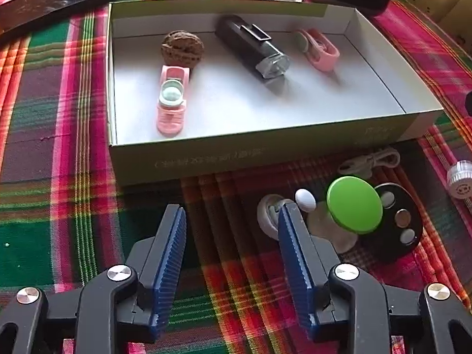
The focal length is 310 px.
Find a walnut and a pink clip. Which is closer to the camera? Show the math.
Walnut: pixel (181, 47), depth: about 21.4 cm
Pink clip: pixel (322, 54), depth: about 25.2 cm
Depths: 21.4 < 25.2
Closer: walnut
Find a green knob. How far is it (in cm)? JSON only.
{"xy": [353, 201], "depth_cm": 14.8}
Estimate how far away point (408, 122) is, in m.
0.200
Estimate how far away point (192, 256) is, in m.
0.147
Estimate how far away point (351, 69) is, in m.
0.272
